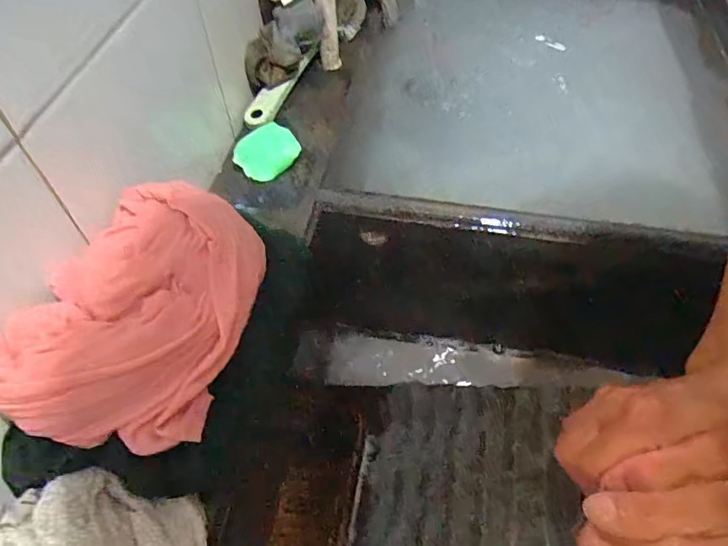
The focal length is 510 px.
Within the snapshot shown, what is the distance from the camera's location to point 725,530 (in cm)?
24.2

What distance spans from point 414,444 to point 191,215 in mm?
259

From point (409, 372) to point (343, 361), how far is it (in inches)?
2.80

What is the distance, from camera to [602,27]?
35.88 inches

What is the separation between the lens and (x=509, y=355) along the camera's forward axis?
0.532 meters

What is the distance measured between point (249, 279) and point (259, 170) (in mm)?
182

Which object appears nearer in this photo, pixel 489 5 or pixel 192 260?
pixel 192 260

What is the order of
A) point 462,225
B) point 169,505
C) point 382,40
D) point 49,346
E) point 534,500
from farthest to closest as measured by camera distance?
point 382,40 → point 462,225 → point 534,500 → point 169,505 → point 49,346

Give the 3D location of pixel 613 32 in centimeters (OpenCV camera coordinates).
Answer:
(45.4, -43.7, 92.3)

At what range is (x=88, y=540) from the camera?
0.223 m

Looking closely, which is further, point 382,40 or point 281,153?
point 382,40

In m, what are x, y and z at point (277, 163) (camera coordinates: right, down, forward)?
(-0.076, -0.095, 0.444)

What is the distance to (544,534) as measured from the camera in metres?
0.347

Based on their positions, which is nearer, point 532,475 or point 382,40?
point 532,475

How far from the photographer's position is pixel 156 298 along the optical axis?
25.3 cm

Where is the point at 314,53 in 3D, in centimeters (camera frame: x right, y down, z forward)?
(-4.9, -21.6, 50.0)

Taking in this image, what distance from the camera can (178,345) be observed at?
24.7 centimetres

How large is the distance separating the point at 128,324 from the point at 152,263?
0.034 m

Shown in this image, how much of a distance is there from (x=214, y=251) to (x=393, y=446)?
239 millimetres

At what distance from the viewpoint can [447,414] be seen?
42.2 centimetres

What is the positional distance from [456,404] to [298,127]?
11.38 inches

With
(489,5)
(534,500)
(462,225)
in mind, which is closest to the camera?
(534,500)

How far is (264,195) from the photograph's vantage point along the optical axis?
434 millimetres
